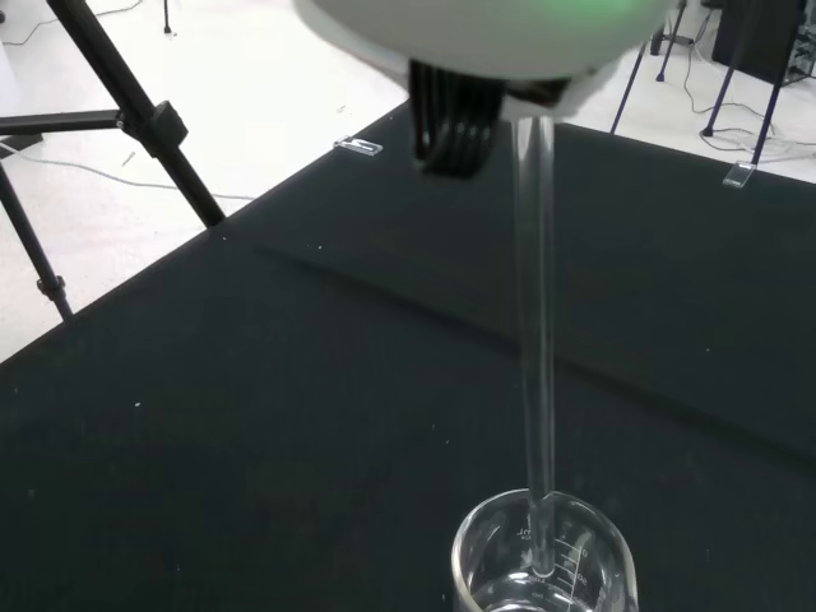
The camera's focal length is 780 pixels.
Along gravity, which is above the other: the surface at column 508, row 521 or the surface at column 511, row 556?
the surface at column 508, row 521
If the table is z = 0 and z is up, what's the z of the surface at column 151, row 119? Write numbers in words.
three inches
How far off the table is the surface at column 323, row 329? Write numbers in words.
zero inches
